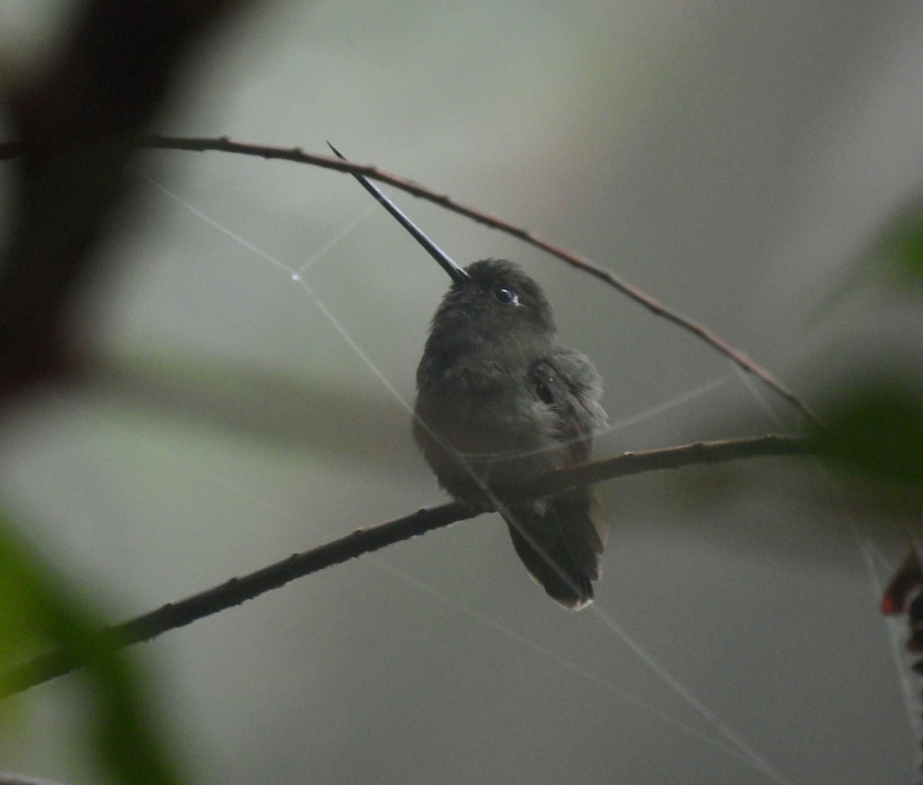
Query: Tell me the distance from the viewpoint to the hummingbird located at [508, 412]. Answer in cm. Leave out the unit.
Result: 23.8
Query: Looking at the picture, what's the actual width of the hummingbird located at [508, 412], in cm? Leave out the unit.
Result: 3.3
